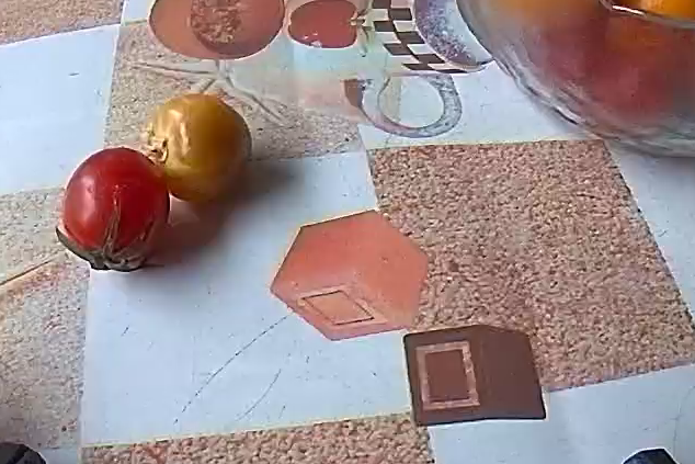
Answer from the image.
Prompt: Which half of the picture (right or left) would you mask so that the yellow fruit seen at (200, 146) disappears?
A. left
B. right
Response: A. left

Prompt: Moving sideways, through which edge could the yellow fruit seen at (200, 146) leave the frame only after the longer trip: right or left?
A. left
B. right
Response: B. right

Prompt: The red tomato seen at (115, 206) should sit in the middle of the final image. Adding canvas is not allowed, only trimming: which side, left or right?
A. right
B. left
Response: A. right

